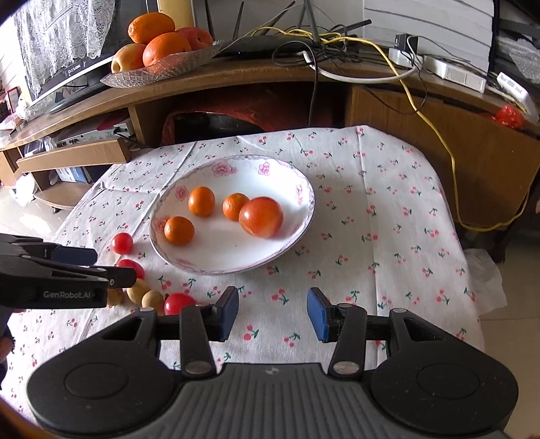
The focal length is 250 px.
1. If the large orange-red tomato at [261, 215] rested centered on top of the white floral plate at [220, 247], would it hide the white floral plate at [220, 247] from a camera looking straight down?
no
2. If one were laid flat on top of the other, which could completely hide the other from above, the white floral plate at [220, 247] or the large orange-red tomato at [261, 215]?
the white floral plate
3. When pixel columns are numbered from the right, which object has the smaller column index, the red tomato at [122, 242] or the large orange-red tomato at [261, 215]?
the large orange-red tomato
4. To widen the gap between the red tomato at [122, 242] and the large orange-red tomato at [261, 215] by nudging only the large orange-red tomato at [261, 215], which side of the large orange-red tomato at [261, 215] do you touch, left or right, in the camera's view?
left
